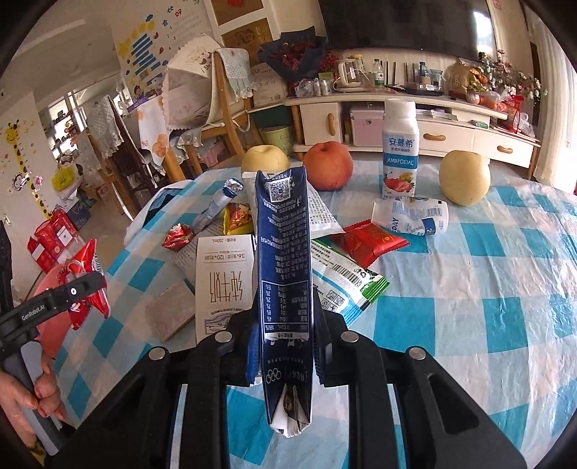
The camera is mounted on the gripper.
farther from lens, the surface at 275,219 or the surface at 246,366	The surface at 275,219
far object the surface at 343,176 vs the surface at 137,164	The surface at 137,164
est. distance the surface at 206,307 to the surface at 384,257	17.5cm
